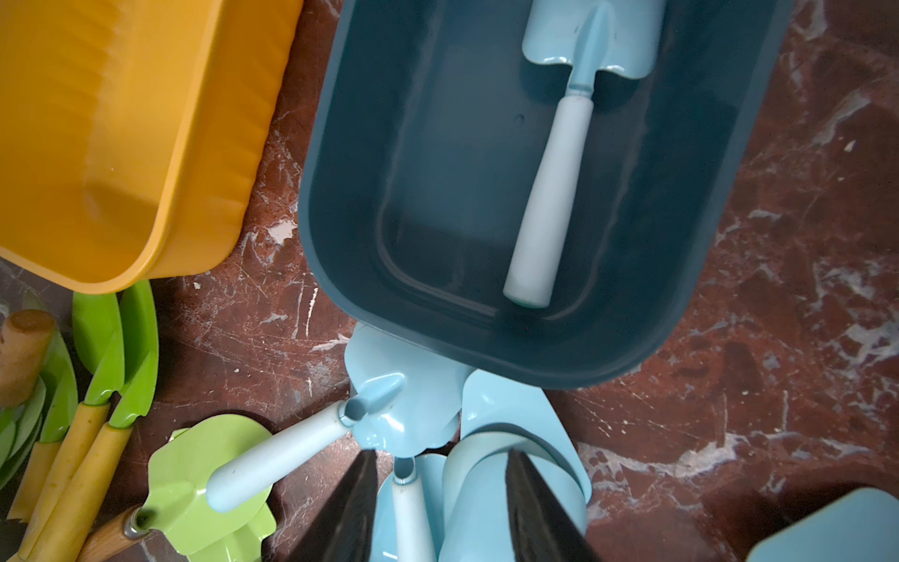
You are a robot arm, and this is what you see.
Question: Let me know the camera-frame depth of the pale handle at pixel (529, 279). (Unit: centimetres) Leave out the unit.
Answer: 17

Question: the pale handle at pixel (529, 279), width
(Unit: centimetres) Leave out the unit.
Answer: 2

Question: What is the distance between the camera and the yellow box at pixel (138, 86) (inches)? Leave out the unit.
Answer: 9

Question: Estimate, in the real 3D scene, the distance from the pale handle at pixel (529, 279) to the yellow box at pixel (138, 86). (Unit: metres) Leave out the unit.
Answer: 0.31

